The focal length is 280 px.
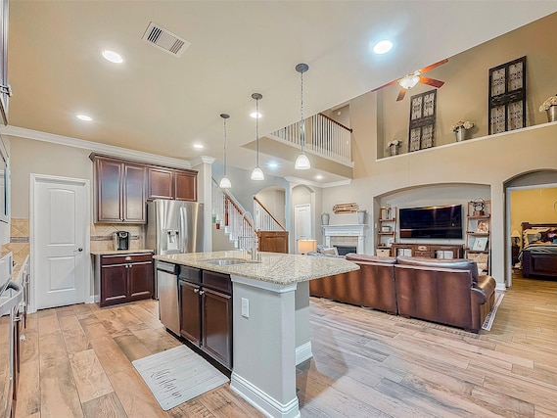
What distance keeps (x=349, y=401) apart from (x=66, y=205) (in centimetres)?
498

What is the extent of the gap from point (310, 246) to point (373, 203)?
260 centimetres

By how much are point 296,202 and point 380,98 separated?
409 cm

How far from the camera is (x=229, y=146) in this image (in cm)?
506

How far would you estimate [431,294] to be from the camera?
350 centimetres

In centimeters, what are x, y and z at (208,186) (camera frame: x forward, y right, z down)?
(580, -143, -46)

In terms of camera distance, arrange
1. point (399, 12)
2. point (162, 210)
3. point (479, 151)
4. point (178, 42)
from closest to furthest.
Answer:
point (399, 12) → point (178, 42) → point (162, 210) → point (479, 151)

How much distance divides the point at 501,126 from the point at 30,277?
9.34 m

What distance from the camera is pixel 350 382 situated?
7.48 ft

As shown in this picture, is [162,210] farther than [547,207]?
No

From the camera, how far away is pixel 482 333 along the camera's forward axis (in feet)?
10.6

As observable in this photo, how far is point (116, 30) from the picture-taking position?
2195 mm

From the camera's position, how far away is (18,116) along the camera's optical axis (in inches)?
148

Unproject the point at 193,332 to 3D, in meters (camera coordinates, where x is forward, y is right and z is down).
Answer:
(2.83, -0.85, 1.24)

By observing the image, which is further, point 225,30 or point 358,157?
point 358,157

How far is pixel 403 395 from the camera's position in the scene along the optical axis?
208 cm

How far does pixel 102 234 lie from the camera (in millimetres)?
4964

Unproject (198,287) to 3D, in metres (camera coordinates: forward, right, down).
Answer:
(2.72, -0.77, 0.76)

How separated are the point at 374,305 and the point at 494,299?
2266mm

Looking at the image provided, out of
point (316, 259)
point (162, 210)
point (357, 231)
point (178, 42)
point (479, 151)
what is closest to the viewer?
point (178, 42)

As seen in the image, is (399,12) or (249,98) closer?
(399,12)

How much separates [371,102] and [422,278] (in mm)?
6304

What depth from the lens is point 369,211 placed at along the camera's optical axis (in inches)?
314
